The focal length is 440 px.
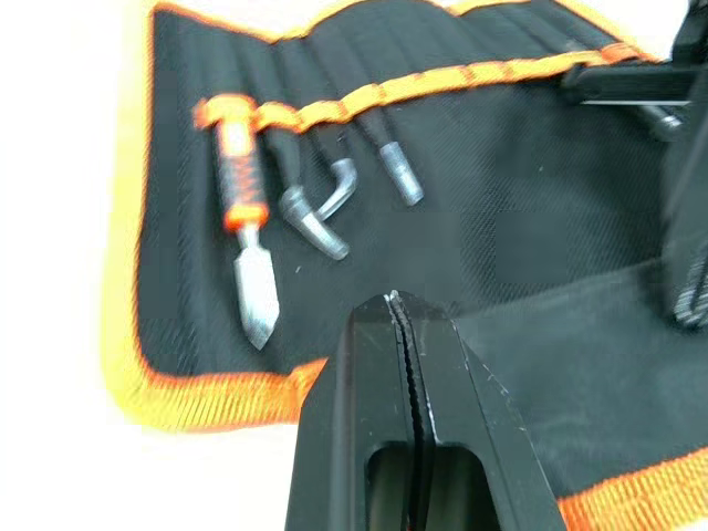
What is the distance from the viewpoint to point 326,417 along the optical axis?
0.204ft

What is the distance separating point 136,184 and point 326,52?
9.5 centimetres

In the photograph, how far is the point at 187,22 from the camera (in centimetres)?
17.0

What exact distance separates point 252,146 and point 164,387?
0.254 ft

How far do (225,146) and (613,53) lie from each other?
0.153 meters

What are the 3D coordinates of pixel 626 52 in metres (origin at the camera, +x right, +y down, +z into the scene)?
(0.106, -0.083, 0.168)

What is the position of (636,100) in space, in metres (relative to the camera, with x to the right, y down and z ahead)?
(0.092, -0.054, 0.141)

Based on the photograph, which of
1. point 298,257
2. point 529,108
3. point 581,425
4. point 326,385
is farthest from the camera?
point 529,108

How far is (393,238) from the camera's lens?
0.126m

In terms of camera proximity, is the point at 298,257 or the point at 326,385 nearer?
the point at 326,385

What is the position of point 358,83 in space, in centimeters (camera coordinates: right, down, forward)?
(0.1, -6.7, 16.0)

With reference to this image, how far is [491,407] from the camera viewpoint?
62 millimetres

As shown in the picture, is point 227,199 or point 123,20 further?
point 123,20

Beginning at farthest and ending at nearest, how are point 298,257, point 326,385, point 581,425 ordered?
point 298,257 > point 581,425 > point 326,385

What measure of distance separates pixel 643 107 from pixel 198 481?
175 millimetres

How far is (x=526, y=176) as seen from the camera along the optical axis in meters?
0.139

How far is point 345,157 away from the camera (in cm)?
14.2

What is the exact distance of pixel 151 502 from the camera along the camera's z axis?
8.9cm

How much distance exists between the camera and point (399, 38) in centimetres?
17.7

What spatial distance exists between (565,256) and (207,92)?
0.420 feet

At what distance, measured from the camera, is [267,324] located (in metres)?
0.107

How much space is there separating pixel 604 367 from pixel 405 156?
84 millimetres
